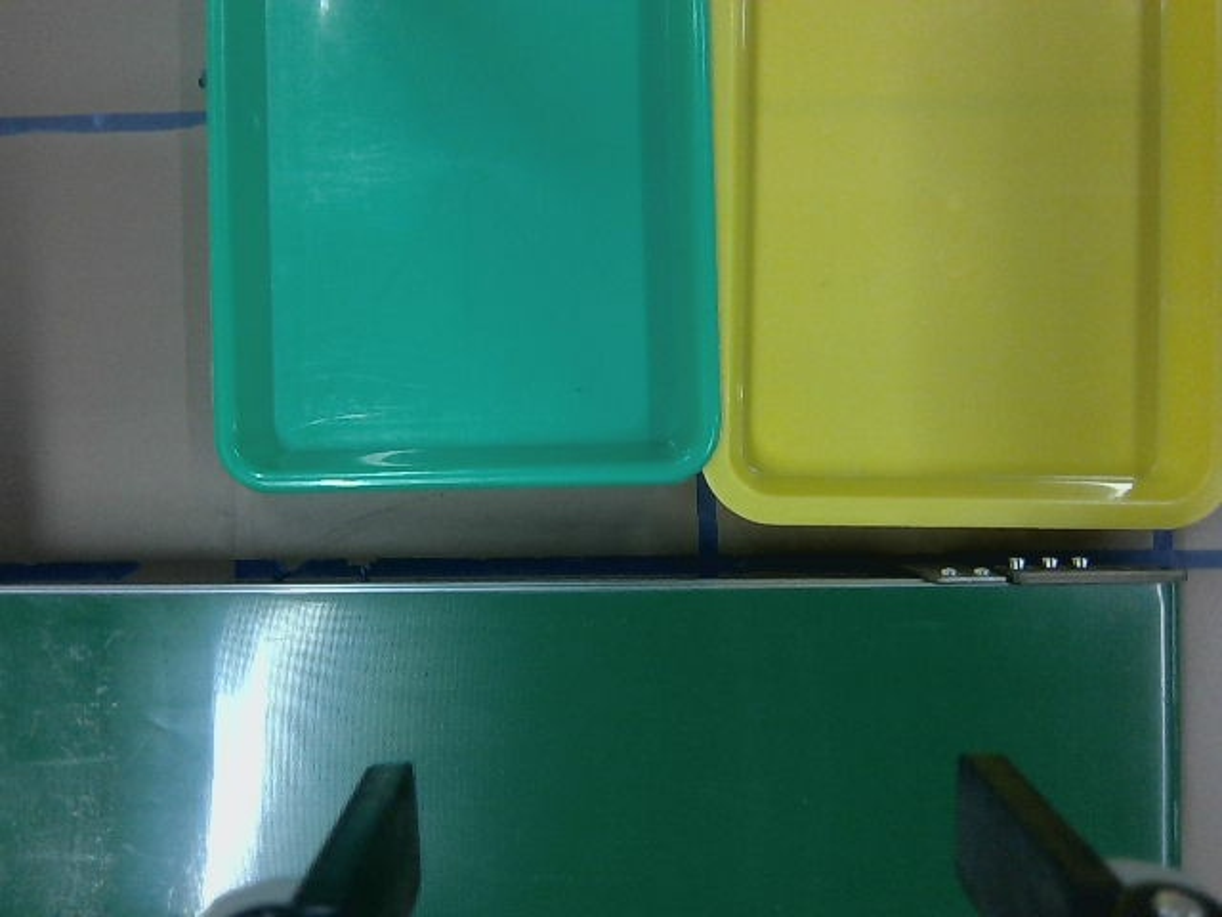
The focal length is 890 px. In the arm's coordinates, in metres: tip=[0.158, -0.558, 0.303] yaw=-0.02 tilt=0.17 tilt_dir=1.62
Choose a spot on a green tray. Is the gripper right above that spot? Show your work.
Green tray: pixel (464, 258)
Spot straight below the gripper: (651, 620)
Gap right in the picture ≈ -0.090 m
Gap up in the picture ≈ 0.178 m
Picture right, in the arm's axes = (cos(yaw), sin(yaw)) = (cos(-0.02), sin(-0.02)) = (1.000, -0.020)
Picture up, in the arm's axes = (-sin(yaw), cos(yaw)) = (0.020, 1.000)
Move = gap right × picture right + gap up × picture up = -0.090 × (1.000, -0.020) + 0.178 × (0.020, 1.000) = (-0.086, 0.180) m
New position = tip + move = (0.158, -0.558) + (-0.086, 0.180) = (0.072, -0.378) m
Distance to move = √((-0.086)² + 0.180²) = 0.199 m
Lined up (within 0.02 m)? 0.199 ≥ 0.02, so no
